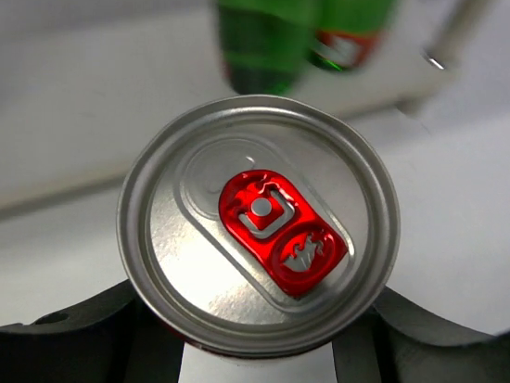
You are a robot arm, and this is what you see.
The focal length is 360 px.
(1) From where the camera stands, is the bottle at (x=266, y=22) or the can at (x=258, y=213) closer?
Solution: The can.
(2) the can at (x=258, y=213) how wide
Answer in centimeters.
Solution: About 5.6cm.
